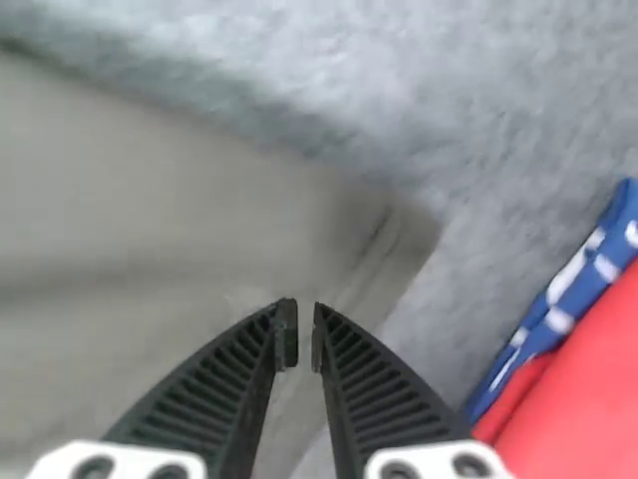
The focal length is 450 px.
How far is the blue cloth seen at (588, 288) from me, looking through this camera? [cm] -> I'd say 16.0 cm.
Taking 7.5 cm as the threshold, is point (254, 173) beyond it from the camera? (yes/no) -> Yes.
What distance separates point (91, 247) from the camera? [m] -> That's 0.169 m.
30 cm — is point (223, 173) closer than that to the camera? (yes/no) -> Yes.
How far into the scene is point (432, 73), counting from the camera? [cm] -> Depth: 14.5 cm.
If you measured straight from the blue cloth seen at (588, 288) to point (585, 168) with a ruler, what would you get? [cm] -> About 4.2 cm apart.
